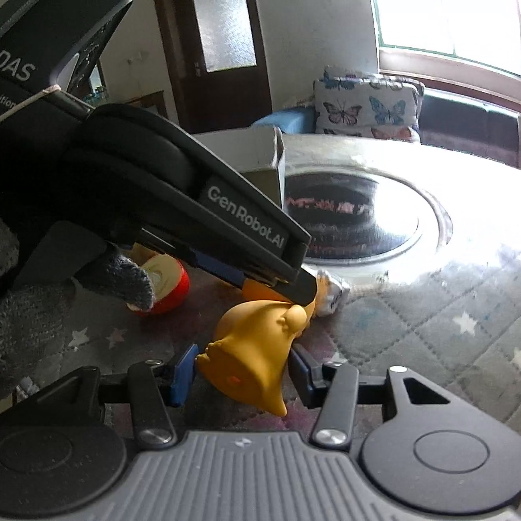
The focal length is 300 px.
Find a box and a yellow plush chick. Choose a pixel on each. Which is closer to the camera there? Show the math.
Box: at (255, 150), depth ≈ 43.9 cm
Yellow plush chick: at (243, 362), depth ≈ 14.4 cm
Depths: 14.4 < 43.9
Closer: yellow plush chick
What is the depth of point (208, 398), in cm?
18.1
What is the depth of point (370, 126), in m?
1.347
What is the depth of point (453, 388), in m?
0.151
